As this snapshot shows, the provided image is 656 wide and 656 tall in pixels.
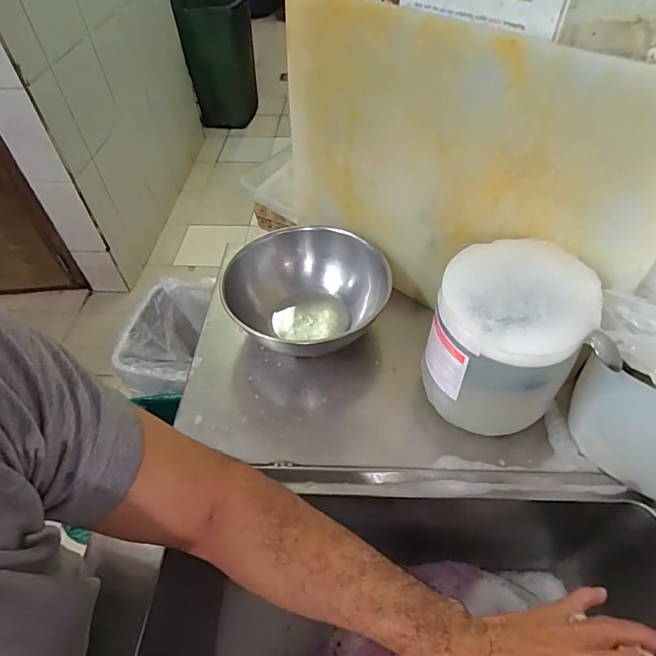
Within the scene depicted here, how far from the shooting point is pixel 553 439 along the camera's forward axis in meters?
0.52

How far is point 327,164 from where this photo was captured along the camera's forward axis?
2.170 feet

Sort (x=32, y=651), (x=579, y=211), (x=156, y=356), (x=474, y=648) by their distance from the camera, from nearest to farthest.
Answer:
(x=32, y=651)
(x=474, y=648)
(x=579, y=211)
(x=156, y=356)

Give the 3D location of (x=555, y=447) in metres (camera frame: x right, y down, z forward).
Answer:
(0.261, 0.137, 0.516)

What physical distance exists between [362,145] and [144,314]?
2.592 feet

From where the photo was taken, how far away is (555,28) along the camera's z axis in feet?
1.29

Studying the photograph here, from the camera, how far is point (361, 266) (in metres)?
0.64

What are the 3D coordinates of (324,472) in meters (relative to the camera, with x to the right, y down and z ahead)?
(-0.004, 0.162, 0.504)

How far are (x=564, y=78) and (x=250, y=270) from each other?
1.353 feet

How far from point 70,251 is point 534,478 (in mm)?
1938

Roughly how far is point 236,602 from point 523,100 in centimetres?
73.5

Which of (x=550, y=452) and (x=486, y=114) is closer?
(x=486, y=114)

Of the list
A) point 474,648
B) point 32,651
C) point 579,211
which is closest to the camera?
point 32,651

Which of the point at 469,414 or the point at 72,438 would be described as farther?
the point at 469,414

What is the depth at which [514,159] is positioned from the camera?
0.44 m

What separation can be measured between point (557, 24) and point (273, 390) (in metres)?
0.47

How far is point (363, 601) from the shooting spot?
12.82 inches

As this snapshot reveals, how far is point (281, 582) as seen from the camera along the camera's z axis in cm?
32.8

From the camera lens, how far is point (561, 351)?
386 mm

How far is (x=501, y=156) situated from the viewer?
44.8 centimetres

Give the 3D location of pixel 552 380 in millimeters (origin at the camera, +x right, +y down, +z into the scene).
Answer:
(212, 50, 425)

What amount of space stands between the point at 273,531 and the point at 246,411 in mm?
241

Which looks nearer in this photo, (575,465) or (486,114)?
(486,114)
